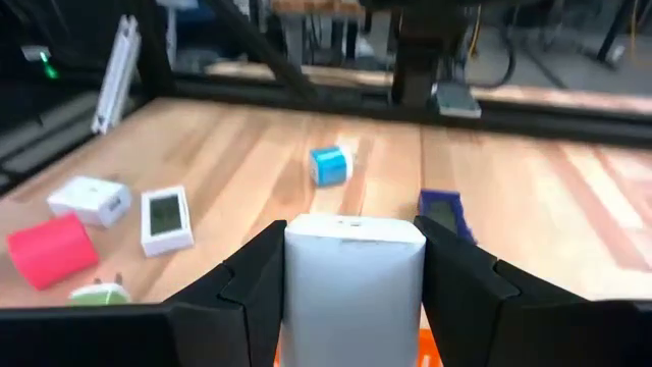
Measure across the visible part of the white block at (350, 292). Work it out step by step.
Real size ≈ 3.7 cm
Opposite edges: (285, 289), (421, 296)
Size in pixels = √((421 − 285)² + (296 − 289)²) = 136 px
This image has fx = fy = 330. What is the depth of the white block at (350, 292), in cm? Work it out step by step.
Distance from the camera = focal length × real size ÷ size in pixels = 330 × 3.7 ÷ 136 = 9.0 cm
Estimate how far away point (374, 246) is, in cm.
8.9
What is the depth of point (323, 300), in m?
0.091
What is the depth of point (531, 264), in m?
0.249
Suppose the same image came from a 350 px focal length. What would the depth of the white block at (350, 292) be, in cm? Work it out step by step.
Distance from the camera = focal length × real size ÷ size in pixels = 350 × 3.7 ÷ 136 = 9.5 cm
